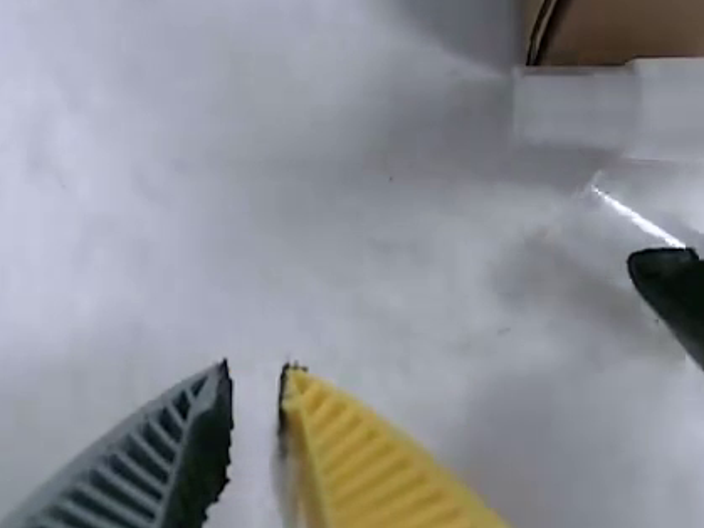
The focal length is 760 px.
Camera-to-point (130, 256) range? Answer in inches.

6.5

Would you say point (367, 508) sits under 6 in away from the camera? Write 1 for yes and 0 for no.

1

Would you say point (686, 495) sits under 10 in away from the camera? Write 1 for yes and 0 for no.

1

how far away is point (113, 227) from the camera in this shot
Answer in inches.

6.6

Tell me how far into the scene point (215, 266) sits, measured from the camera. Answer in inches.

6.5

